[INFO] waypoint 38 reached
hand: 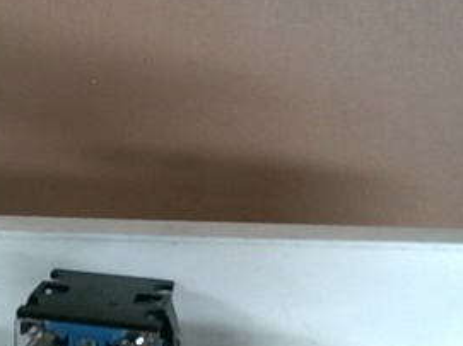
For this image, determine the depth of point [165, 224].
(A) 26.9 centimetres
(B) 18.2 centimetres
(B)
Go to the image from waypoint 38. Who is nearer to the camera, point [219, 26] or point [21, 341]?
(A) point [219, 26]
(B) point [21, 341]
(B)
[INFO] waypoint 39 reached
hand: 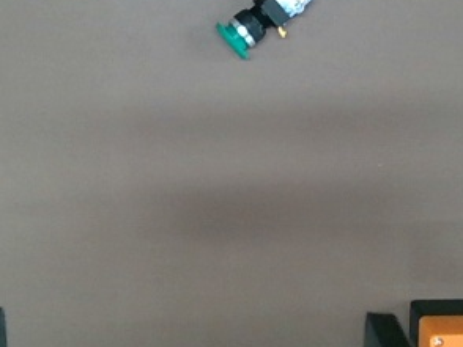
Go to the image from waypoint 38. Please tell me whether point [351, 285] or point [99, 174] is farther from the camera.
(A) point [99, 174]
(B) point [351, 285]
(A)
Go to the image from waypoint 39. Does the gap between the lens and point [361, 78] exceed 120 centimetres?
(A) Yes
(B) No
(B)
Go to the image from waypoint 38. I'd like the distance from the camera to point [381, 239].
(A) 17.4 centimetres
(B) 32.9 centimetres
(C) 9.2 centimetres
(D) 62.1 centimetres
(A)
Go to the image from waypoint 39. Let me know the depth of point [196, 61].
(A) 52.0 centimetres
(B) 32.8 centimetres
(A)
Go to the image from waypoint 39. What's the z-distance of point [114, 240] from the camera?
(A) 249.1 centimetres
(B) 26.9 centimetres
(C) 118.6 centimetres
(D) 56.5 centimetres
(D)
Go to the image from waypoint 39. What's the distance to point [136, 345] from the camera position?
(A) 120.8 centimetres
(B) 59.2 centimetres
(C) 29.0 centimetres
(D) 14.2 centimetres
(B)
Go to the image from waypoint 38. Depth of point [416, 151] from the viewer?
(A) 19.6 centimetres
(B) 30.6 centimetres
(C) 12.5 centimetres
(B)
